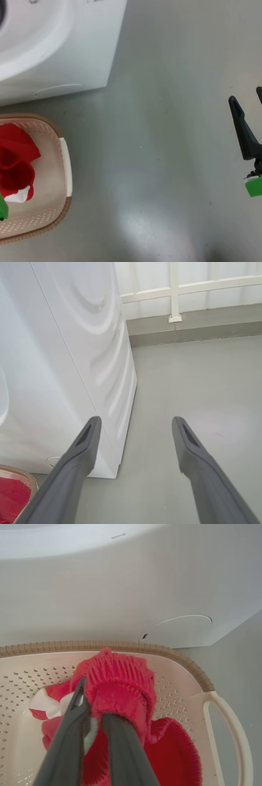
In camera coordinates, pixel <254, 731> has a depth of 39.4 centimetres.
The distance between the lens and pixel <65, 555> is 16.2 centimetres.
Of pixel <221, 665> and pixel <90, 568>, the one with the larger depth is pixel <221, 665>.
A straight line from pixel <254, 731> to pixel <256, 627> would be 26.5 centimetres long.
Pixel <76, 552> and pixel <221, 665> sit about 39.1 centimetres from each other.
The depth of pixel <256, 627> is 51.0 centimetres.
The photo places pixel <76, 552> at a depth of 16.3 centimetres.
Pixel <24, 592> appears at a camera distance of 18.9 centimetres.
